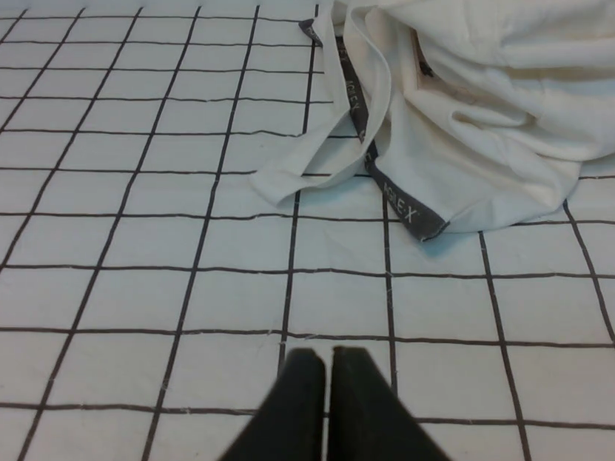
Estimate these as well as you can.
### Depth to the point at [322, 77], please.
Its depth is about 46.5 cm.

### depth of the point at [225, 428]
Somewhere near 26.3 cm.

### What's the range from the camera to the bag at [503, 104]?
Around 36.3 cm.

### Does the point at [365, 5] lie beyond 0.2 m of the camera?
yep

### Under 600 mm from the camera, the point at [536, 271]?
yep

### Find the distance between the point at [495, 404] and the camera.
Roughly 26.8 cm from the viewpoint.

